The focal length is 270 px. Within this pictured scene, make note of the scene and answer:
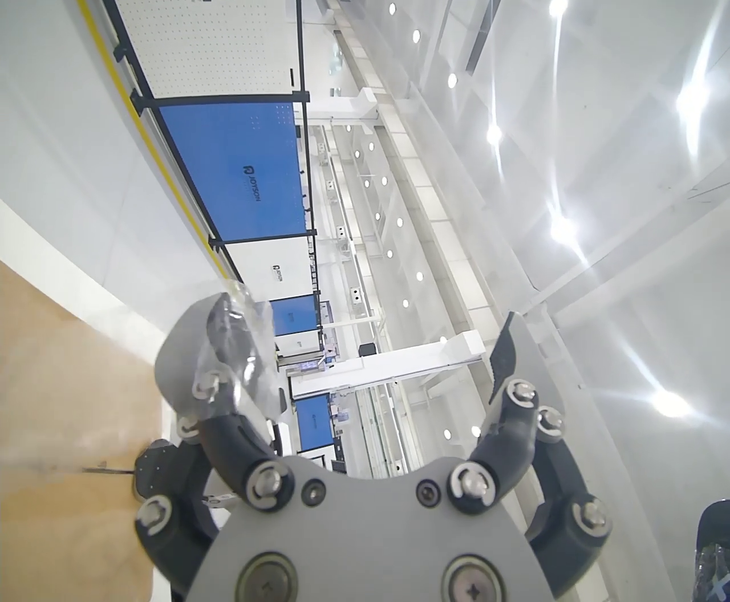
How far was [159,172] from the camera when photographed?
1965mm

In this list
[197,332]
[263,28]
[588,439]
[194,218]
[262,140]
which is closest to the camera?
[197,332]

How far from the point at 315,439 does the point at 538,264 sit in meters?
5.82

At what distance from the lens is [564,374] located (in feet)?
14.51

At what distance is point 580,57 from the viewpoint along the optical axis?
10.676ft

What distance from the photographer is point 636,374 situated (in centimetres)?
350.9

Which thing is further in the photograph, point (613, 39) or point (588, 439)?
point (588, 439)

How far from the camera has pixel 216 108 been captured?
185.5 cm

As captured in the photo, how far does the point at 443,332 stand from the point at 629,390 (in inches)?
130.38

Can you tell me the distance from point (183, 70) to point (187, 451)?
2.45 meters

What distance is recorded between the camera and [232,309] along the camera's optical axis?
0.322 ft

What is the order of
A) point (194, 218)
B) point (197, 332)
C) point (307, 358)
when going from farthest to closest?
point (307, 358)
point (194, 218)
point (197, 332)

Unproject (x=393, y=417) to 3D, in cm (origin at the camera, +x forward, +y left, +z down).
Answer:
(698.6, -51.2, 301.4)

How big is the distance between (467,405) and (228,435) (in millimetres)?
6782

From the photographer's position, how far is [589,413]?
160.99 inches

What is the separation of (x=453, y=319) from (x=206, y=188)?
16.508 ft

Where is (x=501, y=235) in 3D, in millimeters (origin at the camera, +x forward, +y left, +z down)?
(4937, -2329, -1187)

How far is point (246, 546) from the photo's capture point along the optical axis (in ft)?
0.17

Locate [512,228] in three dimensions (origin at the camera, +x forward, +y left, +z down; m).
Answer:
(4.822, -2.472, -1.294)

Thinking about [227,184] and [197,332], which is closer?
[197,332]

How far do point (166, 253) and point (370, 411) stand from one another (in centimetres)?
651.8

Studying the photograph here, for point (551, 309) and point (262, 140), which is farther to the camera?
point (551, 309)

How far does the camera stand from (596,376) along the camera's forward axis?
13.211 ft
